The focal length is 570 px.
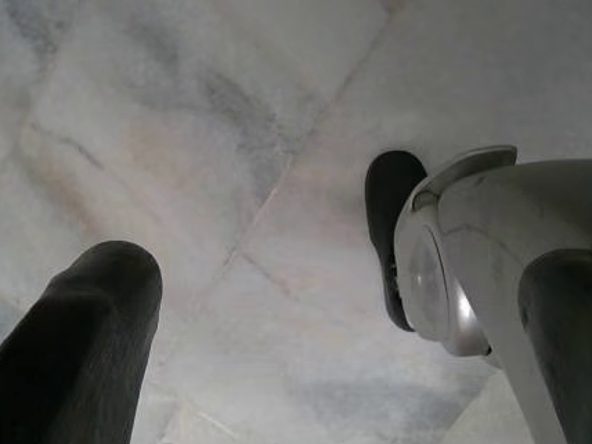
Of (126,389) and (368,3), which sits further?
(368,3)

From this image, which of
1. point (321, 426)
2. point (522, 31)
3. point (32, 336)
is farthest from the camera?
point (321, 426)

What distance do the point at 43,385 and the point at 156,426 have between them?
0.608m

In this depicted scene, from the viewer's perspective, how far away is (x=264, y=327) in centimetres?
59.1

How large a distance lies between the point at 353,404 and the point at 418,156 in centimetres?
26.8

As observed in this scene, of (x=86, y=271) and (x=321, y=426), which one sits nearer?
(x=86, y=271)

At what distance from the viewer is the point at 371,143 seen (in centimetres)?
55.3

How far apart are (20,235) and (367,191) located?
36.7 centimetres

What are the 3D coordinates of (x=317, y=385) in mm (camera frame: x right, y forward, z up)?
(23, 594, -174)

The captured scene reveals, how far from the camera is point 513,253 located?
6.16 inches

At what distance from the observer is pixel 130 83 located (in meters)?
0.568

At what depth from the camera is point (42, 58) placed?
0.572 metres

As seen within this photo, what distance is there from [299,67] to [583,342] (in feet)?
1.645

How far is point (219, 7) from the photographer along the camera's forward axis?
55.0 centimetres

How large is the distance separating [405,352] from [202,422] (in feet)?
0.770

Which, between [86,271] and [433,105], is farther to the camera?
[433,105]

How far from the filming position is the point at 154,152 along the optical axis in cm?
57.6

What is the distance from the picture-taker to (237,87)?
560 millimetres

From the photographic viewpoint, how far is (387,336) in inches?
22.85

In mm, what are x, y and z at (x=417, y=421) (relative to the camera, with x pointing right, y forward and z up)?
(129, 589, -212)

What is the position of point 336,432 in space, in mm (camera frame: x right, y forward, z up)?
(44, 598, -227)

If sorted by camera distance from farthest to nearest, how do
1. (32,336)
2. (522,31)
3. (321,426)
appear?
(321,426)
(522,31)
(32,336)

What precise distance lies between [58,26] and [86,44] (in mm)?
32
